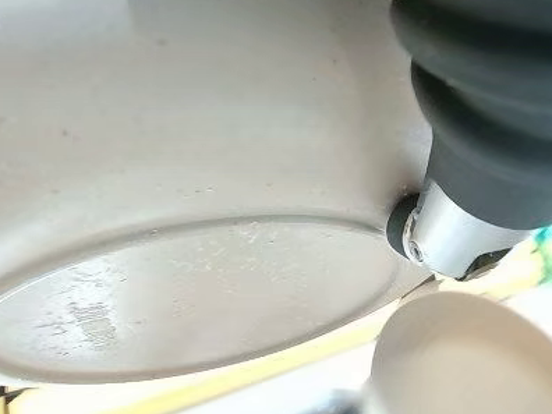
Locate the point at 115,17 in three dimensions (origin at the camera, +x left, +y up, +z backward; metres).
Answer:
(0.030, 0.035, -0.083)

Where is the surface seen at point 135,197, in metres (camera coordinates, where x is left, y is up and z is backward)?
(0.031, 0.002, -0.102)

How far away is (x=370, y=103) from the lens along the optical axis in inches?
4.04

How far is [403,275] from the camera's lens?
0.183 metres

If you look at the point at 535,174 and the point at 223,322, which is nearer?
the point at 535,174

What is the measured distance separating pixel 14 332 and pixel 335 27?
5.46 inches

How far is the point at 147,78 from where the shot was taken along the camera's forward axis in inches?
3.46

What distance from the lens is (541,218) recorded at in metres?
0.089

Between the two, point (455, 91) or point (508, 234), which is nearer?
point (455, 91)

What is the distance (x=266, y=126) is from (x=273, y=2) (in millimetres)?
25

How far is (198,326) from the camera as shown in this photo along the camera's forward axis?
18.9cm

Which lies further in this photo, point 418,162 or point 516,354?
point 516,354

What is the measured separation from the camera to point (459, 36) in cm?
5.7

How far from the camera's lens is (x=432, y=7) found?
60 mm

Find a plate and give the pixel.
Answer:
(126, 161)

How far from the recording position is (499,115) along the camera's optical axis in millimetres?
66
